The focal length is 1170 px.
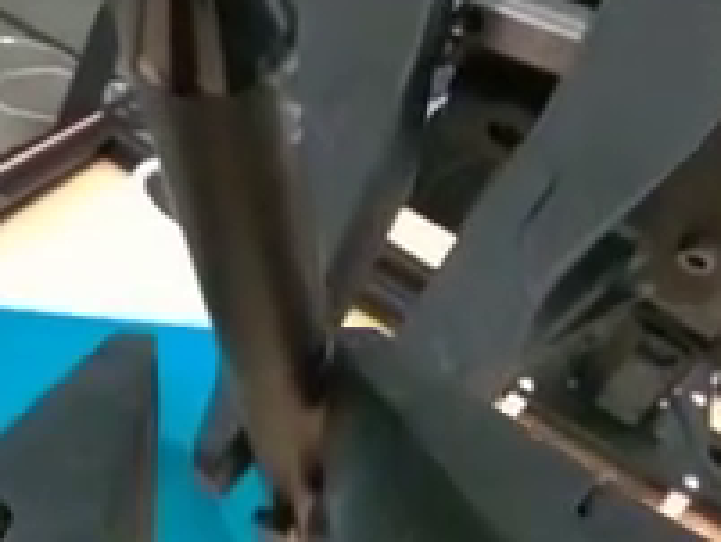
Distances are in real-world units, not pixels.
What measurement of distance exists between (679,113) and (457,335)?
0.038 meters

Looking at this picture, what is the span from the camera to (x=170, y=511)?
537mm

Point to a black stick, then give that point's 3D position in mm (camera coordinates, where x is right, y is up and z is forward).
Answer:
(220, 206), at (-9, 4, 74)

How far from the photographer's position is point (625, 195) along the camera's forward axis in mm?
143

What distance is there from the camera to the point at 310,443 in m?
0.107

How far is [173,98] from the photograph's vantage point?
0.066 meters

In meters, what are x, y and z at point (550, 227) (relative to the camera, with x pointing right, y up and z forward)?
(0.021, 0.005, 0.143)

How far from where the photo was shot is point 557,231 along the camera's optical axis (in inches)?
5.62

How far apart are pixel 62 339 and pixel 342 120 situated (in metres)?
0.390

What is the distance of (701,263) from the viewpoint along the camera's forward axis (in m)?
0.176

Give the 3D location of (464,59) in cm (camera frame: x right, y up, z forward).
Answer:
(1.5, 3.3, 18.5)

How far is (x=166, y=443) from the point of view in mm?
569

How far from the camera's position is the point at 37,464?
0.075 m

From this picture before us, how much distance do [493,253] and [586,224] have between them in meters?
0.011

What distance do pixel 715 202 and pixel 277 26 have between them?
0.112 meters
